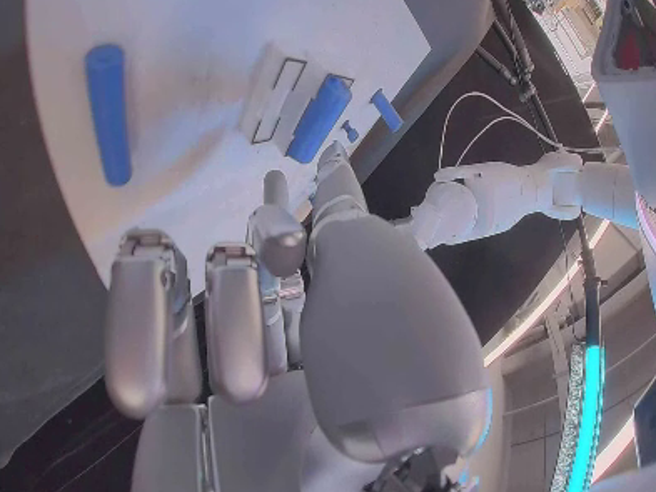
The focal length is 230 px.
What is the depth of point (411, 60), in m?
0.26
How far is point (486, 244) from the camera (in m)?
0.89
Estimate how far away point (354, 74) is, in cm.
19.1
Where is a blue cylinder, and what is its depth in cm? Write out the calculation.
Pixel: (319, 115)
Edges: (295, 158), (343, 78)
Apparent size = √((343 - 295)² + (158 - 78)²) = 93 px
Physical size ≈ 6.2 cm
Depth = focal length · physical size / apparent size = 230 · 6.2 / 93 = 15.3 cm
